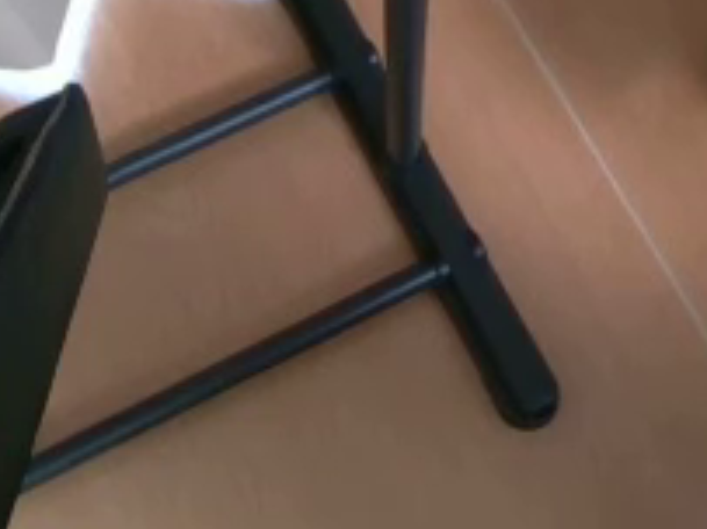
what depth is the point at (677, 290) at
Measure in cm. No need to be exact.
About 82 centimetres.

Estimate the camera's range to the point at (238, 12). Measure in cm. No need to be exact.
About 90 centimetres.

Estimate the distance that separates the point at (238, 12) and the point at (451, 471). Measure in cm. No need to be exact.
About 39 centimetres.

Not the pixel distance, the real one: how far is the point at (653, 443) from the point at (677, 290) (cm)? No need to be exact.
About 11 centimetres.

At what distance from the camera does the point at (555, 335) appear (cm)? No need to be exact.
About 81 centimetres.

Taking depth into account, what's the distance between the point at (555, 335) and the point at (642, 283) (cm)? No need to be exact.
About 8 centimetres.

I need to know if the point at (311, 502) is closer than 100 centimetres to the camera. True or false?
True.

